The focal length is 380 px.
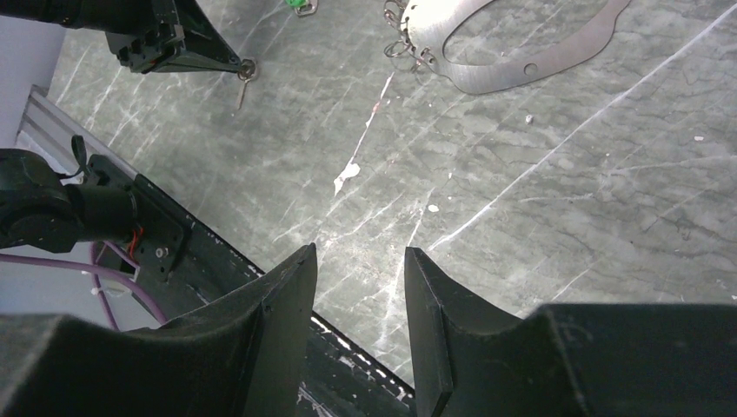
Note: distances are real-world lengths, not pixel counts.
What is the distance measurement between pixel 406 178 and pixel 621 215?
15.2 cm

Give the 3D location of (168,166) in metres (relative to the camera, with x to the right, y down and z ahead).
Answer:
(-0.237, -0.046, 0.429)

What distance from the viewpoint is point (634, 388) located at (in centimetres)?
3.0

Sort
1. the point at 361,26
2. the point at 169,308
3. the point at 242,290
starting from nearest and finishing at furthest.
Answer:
the point at 242,290 → the point at 361,26 → the point at 169,308

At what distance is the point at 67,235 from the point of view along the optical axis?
0.359 metres

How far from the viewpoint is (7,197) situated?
0.310m

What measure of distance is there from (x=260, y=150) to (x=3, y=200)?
0.686ft

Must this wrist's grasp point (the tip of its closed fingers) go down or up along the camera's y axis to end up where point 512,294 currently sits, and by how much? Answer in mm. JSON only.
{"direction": "down", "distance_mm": 45}

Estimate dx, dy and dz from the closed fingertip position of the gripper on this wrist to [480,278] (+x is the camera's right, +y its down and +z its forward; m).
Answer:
(0.083, 0.034, 0.130)

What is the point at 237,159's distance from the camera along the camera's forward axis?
0.383 meters

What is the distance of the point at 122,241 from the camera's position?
43.0 centimetres

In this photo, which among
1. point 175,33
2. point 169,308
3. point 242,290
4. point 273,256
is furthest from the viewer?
point 169,308

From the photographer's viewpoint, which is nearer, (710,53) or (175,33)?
(710,53)

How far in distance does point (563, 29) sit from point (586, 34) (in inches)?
0.59

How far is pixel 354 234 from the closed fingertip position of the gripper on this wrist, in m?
0.176

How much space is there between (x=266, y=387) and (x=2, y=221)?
14.64 inches

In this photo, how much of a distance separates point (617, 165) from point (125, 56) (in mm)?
386

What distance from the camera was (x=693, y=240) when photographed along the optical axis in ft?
0.745

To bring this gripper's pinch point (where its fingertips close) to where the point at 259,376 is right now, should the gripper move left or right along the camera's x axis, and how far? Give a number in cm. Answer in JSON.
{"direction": "left", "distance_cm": 1.7}

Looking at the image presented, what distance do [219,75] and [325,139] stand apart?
15.5 centimetres

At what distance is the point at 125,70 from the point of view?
46.7cm

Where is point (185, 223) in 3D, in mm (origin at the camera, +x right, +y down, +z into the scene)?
(-207, 19, 410)

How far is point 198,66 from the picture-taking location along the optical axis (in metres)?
0.338

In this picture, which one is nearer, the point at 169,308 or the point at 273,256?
the point at 273,256

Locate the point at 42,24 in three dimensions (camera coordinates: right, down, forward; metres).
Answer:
(-0.466, -0.254, 0.522)

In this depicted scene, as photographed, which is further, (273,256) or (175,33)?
(273,256)

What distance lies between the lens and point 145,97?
449 mm
